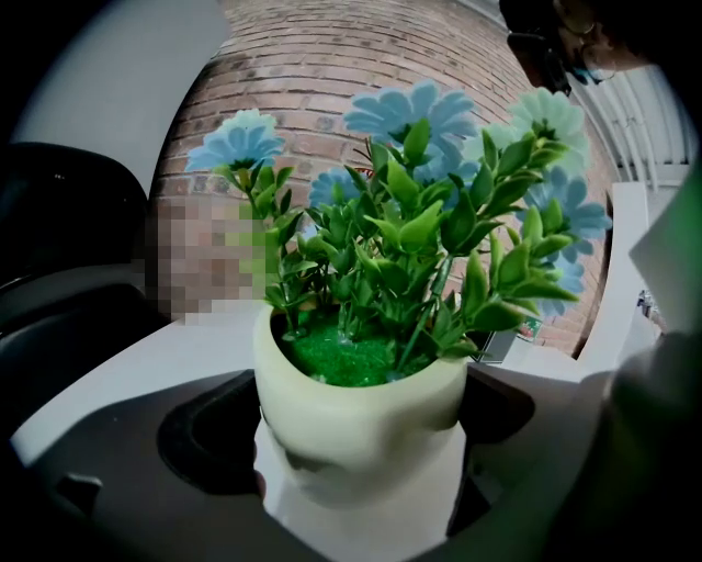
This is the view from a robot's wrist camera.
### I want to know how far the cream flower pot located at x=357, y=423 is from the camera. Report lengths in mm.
45 millimetres

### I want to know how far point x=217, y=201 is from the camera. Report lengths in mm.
298 millimetres

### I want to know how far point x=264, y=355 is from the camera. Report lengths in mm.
66 millimetres

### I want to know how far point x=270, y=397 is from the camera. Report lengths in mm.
56 millimetres

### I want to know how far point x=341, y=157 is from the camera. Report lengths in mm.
295 millimetres

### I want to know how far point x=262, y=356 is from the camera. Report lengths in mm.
66 millimetres

